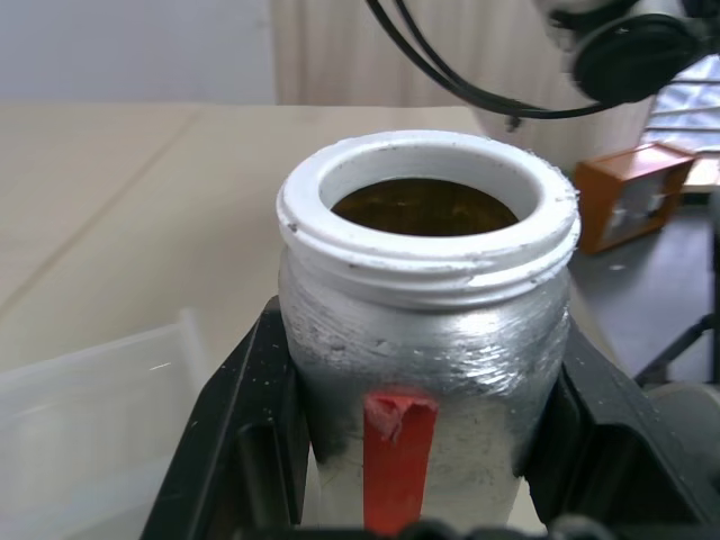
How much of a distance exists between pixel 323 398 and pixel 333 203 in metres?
0.03

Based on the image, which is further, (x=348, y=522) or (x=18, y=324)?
(x=18, y=324)

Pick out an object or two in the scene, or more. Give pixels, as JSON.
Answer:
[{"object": "small shallow clear plastic box", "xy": [79, 451]}]

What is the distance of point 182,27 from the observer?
0.85 m

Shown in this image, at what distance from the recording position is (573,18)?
25.0 centimetres

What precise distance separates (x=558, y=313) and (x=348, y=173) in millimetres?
37

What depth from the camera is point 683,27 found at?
0.764 ft

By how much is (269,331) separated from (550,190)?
0.157ft

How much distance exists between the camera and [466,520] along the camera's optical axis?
7.4 centimetres

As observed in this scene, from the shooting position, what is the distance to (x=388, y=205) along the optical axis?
75 millimetres

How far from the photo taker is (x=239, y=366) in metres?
0.07

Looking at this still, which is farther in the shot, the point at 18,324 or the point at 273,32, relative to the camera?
the point at 273,32

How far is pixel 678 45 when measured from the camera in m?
0.23

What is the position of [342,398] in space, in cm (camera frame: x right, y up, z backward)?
(-0.2, -1.8, -6.2)

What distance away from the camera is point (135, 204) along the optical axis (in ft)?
1.35

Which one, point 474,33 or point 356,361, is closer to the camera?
point 356,361

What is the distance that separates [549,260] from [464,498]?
0.04 metres

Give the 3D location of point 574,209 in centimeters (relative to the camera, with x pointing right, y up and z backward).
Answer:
(2.8, 0.8, -5.8)
